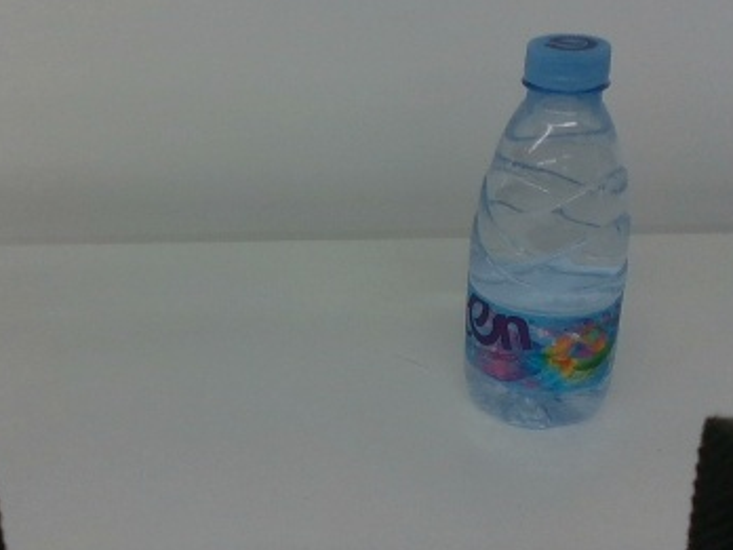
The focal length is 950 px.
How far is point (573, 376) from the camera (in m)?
0.388
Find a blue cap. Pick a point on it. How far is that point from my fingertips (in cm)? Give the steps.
Where the fingertips would meet: at (357, 533), depth ≈ 11.9 cm
Blue cap: at (569, 60), depth ≈ 35.5 cm
Forward = object depth − fingertip depth = 35.5 − 11.9 = 23.6 cm
Right of the fingertips ≈ 9.4 cm
Down from the fingertips ≈ -11.3 cm
Total distance = √(forward² + right² + down²) = √(23.6² + 9.4² + (-11.3)²) = 27.8 cm
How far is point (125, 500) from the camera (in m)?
0.392
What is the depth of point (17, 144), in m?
0.633
